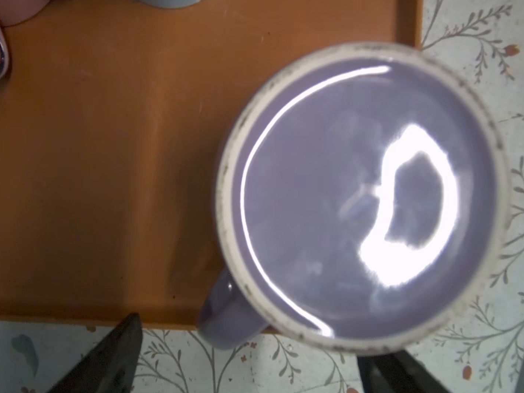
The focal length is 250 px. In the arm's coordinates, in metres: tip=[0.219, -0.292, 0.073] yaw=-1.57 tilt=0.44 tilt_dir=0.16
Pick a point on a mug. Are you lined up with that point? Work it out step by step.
Mug: pixel (361, 190)
Where the gripper would land: (252, 270)
Gap right in the picture ≈ 0.032 m
Gap up in the picture ≈ 0.051 m
Picture right, in the arm's axes = (cos(yaw), sin(yaw)) = (cos(-1.57), sin(-1.57)) = (0.001, -1.000)
Picture up, in the arm's axes = (-sin(yaw), cos(yaw)) = (1.000, 0.001)
Move = gap right × picture right + gap up × picture up = 0.032 × (0.001, -1.000) + 0.051 × (1.000, 0.001) = (0.051, -0.032) m
Target = tip + move = (0.219, -0.292) + (0.051, -0.032) = (0.270, -0.324) m
Length of the move = √(0.051² + (-0.032)²) = 0.060 m
Lined up (within 0.02 m)? 0.060 ≥ 0.02, so no
